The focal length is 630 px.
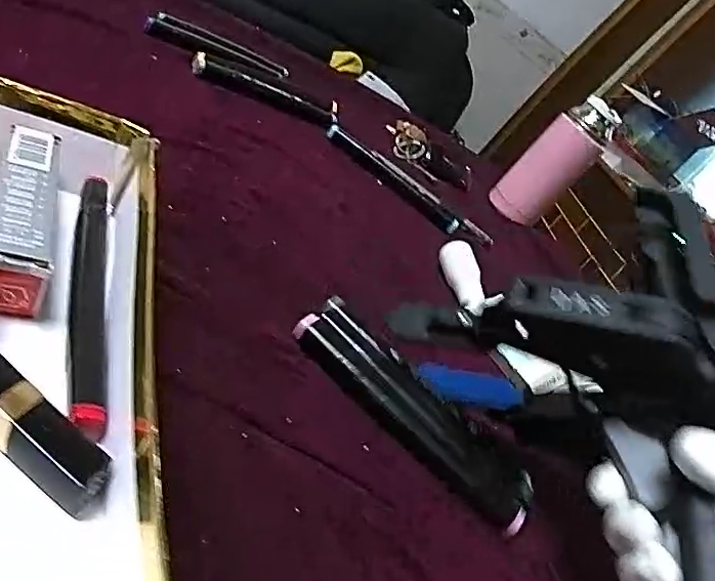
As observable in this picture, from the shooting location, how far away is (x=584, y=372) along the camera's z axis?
0.833 ft

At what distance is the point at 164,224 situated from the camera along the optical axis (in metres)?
0.32

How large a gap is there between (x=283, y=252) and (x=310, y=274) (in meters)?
0.02

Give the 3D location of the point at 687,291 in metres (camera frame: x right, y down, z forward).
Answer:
(0.141, -0.004, 0.246)

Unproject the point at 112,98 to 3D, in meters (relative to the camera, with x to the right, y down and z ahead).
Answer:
(-0.165, -0.131, 0.382)

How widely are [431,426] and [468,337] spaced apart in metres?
0.05

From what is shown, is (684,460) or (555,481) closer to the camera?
(684,460)

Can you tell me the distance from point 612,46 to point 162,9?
1.45 m

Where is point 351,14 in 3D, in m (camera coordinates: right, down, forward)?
(-0.042, -0.709, 1.505)

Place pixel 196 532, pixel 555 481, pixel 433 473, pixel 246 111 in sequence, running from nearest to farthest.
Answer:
1. pixel 196 532
2. pixel 433 473
3. pixel 555 481
4. pixel 246 111

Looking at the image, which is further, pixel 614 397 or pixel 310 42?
pixel 310 42

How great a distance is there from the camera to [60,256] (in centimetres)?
24.5

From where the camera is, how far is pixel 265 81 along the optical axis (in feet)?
1.74

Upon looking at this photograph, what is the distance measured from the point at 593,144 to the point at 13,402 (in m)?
0.65

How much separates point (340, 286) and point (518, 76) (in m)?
1.77

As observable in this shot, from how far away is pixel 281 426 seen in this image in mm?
255

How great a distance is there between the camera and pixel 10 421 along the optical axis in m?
0.16

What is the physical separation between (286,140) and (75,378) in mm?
334

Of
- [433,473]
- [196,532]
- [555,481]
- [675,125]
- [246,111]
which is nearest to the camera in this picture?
[196,532]

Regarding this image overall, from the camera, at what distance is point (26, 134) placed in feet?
0.80

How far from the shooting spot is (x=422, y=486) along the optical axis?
276 mm

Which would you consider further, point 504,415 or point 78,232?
point 504,415

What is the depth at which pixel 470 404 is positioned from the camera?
12.47 inches
